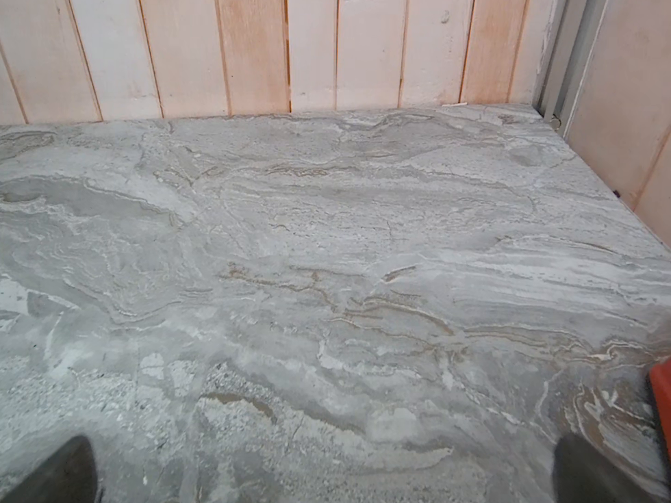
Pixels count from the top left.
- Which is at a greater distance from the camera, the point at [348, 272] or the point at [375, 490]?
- The point at [348, 272].
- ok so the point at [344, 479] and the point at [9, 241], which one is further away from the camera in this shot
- That's the point at [9, 241].
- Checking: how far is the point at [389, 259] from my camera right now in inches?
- The camera is 11.7 inches from the point at [389, 259].
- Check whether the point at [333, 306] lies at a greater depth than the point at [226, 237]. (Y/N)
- N
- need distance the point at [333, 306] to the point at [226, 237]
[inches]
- Straight line: 3.6 inches.
